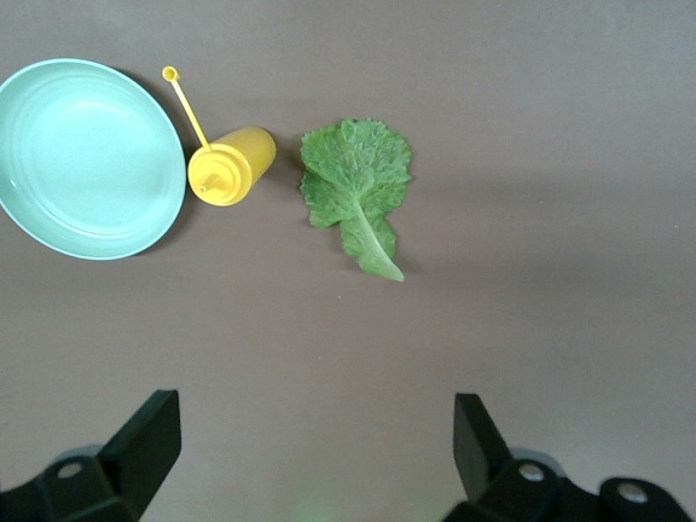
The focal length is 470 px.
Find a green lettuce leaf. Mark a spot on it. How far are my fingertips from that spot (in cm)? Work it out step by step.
Where the fingertips would meet: pixel (321, 404), depth ≈ 16.4 cm
Green lettuce leaf: pixel (355, 160), depth ≈ 47.1 cm
Forward = object depth - fingertip depth = 47.1 - 16.4 = 30.7 cm
Right of the fingertips ≈ 1.5 cm
Down from the fingertips ≈ -13.4 cm
Distance = √(forward² + right² + down²) = √(30.7² + 1.5² + (-13.4)²) = 33.5 cm
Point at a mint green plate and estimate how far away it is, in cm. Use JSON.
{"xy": [81, 152], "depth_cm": 47.4}
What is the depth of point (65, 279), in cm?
52.3
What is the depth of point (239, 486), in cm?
61.8
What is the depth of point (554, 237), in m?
0.515
